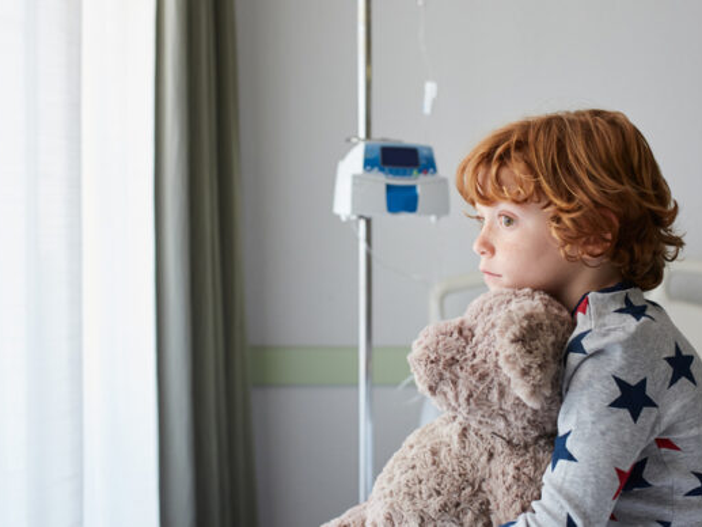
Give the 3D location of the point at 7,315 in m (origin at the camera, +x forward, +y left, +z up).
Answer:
(1.14, 0.52, -0.08)

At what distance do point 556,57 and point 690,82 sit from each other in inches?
17.5

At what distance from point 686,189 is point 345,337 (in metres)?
1.22

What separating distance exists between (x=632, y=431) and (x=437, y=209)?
942 millimetres

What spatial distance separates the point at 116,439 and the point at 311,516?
1.12 meters

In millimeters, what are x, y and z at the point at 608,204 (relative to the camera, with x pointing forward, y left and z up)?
(742, -270, 62)

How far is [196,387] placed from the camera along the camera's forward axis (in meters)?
1.87

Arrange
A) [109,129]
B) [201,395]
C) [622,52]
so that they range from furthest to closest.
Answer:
[622,52]
[201,395]
[109,129]

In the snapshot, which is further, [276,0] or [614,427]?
[276,0]

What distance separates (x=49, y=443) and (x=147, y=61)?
0.81m

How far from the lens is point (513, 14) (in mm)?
2289

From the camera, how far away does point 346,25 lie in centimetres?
230

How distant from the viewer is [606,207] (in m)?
0.75

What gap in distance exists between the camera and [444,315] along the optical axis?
233cm

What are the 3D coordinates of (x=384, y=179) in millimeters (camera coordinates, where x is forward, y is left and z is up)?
(1529, -72, 177)

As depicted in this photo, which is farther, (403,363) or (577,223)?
(403,363)

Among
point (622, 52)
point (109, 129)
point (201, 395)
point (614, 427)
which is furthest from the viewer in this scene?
point (622, 52)

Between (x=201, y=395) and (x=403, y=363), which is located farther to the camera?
(x=403, y=363)

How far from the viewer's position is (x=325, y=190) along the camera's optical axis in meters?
2.33

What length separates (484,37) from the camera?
230 cm

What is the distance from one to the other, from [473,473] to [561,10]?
1.92 m

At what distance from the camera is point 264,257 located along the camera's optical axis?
236 cm

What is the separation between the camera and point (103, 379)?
143cm
